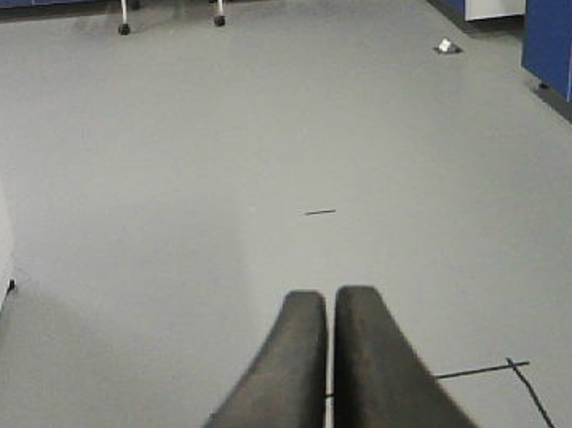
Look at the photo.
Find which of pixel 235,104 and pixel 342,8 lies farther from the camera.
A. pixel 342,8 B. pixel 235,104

A

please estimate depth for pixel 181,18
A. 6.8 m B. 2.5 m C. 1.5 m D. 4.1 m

D

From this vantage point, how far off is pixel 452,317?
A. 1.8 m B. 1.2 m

A

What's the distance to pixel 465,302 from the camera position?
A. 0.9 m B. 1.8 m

B

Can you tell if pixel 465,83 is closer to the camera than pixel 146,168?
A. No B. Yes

A

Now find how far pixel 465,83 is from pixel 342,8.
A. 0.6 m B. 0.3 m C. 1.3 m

C

